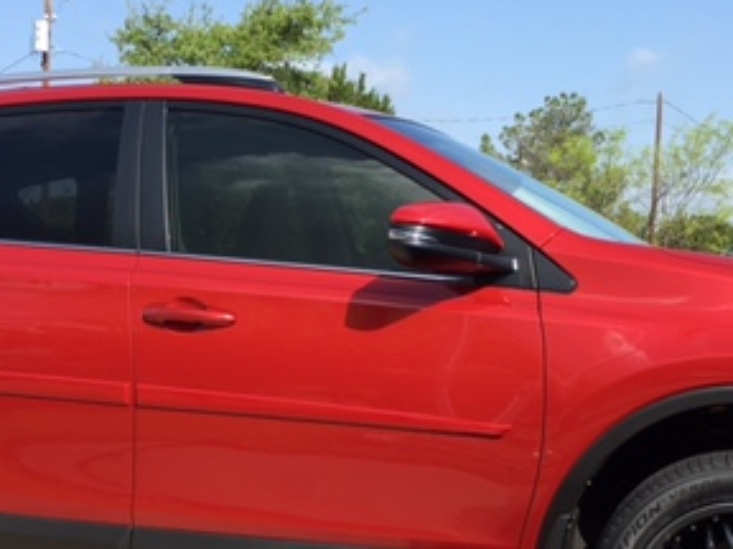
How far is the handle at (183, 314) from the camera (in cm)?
345.3
